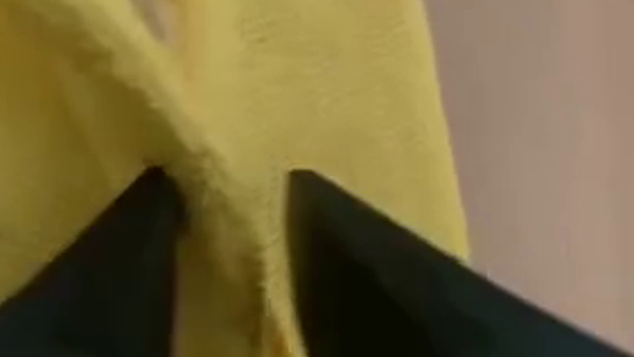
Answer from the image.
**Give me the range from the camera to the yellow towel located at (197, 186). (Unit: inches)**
3.9

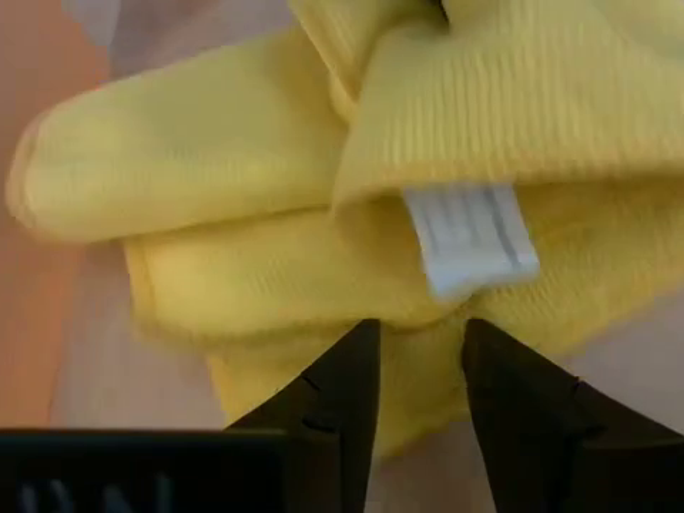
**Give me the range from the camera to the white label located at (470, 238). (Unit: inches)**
3.9

